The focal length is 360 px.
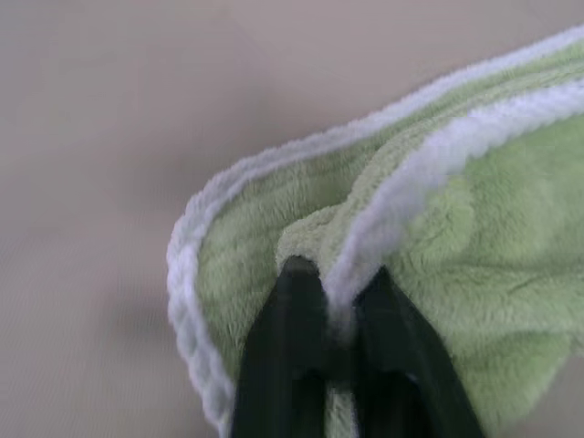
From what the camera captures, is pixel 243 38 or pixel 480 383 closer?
pixel 480 383

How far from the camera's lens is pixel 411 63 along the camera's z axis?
0.450 ft

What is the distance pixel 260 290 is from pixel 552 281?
0.075 m

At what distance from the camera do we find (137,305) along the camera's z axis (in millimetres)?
98

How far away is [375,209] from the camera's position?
0.250 ft

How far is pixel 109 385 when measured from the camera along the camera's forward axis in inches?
3.65

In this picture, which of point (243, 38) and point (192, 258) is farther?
point (243, 38)

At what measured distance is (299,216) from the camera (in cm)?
10.1

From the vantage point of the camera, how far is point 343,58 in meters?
0.135

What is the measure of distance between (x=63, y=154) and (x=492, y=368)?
137mm

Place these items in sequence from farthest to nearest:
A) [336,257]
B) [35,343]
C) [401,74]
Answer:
[401,74]
[35,343]
[336,257]

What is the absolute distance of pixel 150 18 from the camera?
135mm

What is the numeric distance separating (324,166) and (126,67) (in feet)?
0.260

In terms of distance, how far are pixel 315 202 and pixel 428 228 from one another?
0.103 ft

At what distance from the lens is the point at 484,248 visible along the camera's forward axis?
9.2 cm

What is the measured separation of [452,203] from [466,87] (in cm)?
5.5

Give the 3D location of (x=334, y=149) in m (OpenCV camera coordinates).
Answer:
(0.013, -0.022, 0.113)

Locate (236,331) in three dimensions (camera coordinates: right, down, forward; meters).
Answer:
(-0.014, 0.028, 0.090)

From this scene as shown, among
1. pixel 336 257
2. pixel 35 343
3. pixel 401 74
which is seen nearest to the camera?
pixel 336 257

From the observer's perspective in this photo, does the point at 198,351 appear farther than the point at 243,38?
No

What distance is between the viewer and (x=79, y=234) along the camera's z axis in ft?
0.351

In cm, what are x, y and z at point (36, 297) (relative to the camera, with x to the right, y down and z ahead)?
(-7.2, 2.2, 10.0)
